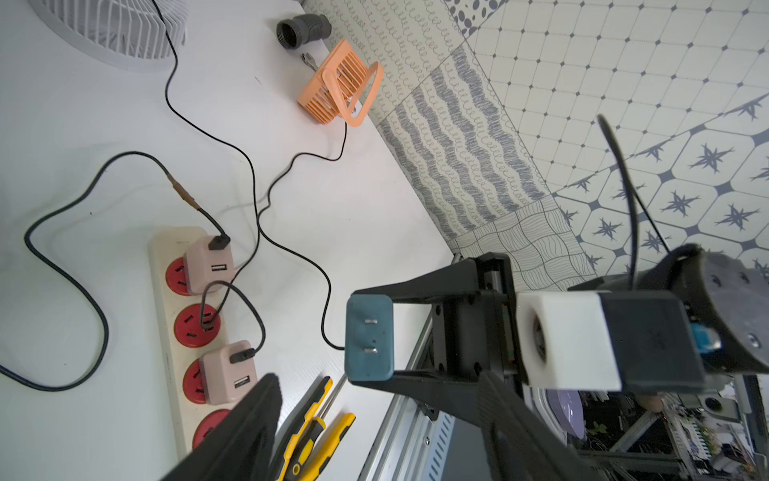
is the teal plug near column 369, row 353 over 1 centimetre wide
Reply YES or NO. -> YES
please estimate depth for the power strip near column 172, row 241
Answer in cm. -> about 25.4 centimetres
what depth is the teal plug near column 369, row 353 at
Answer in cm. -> about 14.8 centimetres
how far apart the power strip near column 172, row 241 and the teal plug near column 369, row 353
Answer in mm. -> about 224 millimetres
